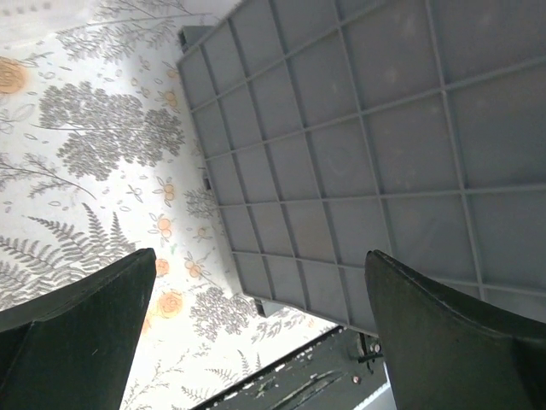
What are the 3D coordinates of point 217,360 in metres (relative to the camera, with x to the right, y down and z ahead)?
(-0.062, 0.172, 0.401)

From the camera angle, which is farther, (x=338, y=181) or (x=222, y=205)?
(x=222, y=205)

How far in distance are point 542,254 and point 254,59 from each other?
0.220 m

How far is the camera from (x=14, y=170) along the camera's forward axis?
29.8cm

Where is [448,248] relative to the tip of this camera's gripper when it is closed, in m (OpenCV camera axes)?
(0.098, 0.003, 0.046)

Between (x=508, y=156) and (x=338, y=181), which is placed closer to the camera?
(x=508, y=156)

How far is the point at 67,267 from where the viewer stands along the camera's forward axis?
319 mm

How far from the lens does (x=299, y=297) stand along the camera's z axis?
1.037 ft

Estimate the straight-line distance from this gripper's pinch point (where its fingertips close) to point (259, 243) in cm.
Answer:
19.6

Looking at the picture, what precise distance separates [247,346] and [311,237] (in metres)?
0.208

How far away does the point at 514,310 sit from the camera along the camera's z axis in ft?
0.576

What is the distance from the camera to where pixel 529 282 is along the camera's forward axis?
0.168 meters

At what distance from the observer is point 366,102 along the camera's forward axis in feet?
0.691

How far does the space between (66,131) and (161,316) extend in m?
0.197

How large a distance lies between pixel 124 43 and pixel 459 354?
15.03 inches

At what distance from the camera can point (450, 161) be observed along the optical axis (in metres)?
0.181

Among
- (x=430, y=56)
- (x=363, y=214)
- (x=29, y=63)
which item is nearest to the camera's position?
(x=430, y=56)

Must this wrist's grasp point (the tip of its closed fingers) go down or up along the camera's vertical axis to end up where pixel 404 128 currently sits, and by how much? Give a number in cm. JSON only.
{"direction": "up", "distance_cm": 6.1}

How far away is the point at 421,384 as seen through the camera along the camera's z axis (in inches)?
3.84

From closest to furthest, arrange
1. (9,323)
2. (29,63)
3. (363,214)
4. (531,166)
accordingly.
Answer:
(9,323)
(531,166)
(363,214)
(29,63)

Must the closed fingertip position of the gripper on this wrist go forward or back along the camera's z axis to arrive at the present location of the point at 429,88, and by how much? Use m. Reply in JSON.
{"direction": "forward", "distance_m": 0.030}

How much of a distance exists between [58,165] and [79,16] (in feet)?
0.454

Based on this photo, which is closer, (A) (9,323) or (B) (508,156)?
(A) (9,323)

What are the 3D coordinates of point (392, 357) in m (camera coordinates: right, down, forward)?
(0.039, 0.050, 0.119)

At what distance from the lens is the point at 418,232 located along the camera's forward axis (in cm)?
20.7

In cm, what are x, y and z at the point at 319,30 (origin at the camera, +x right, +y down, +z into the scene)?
(2.8, -10.6, 22.3)

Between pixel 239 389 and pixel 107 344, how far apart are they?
0.357 m
